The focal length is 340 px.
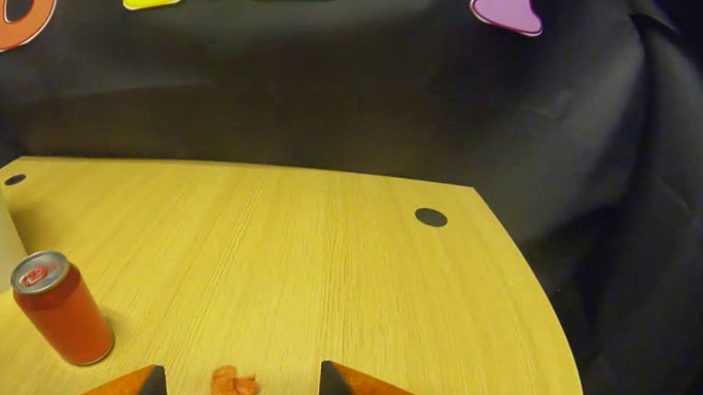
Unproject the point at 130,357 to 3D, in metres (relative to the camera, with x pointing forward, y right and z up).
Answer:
(0.210, -0.187, -0.164)

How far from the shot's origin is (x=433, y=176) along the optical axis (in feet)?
2.090

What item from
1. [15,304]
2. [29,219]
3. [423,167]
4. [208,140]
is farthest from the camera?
[423,167]

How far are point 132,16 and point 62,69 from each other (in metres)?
0.195

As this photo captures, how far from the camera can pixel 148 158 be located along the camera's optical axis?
561mm

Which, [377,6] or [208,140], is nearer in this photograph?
[377,6]

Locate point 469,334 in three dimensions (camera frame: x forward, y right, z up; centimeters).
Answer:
(32.3, 14.4, -16.2)

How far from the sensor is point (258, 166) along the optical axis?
0.602 m

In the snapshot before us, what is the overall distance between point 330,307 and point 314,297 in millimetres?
22

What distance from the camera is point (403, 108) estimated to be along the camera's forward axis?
541mm

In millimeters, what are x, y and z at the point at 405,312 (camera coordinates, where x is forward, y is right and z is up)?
(342, 66, -138)

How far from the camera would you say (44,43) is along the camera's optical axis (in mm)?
354

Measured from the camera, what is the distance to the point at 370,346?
291 mm

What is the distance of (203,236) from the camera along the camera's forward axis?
0.392 meters

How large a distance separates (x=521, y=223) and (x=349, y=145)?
1.438ft

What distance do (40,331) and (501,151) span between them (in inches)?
28.84

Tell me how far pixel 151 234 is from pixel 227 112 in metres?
0.271

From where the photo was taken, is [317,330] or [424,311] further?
[424,311]

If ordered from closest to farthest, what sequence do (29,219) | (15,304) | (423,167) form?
1. (15,304)
2. (29,219)
3. (423,167)

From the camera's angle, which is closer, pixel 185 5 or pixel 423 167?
pixel 185 5

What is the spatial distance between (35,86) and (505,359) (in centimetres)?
91.0

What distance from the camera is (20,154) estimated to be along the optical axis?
46.2 centimetres

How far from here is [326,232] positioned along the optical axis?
0.451 metres
